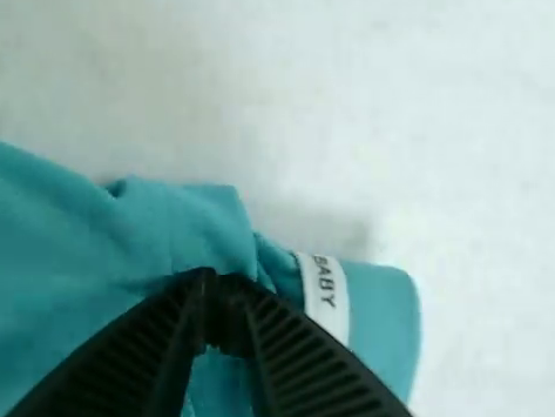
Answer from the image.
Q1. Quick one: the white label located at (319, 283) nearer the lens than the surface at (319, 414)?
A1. no

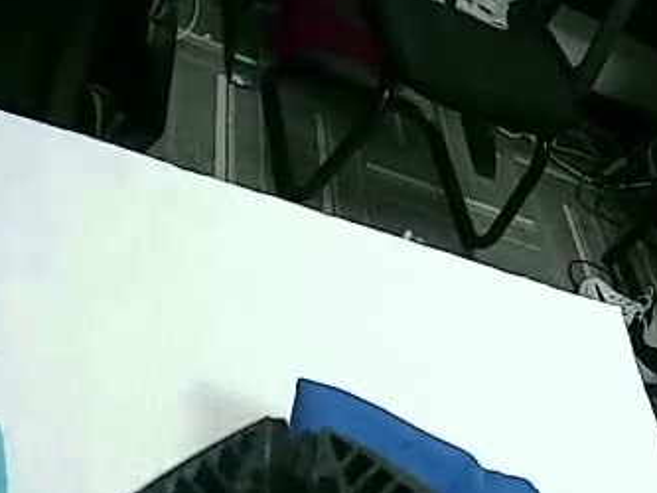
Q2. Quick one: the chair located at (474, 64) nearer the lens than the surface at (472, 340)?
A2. no

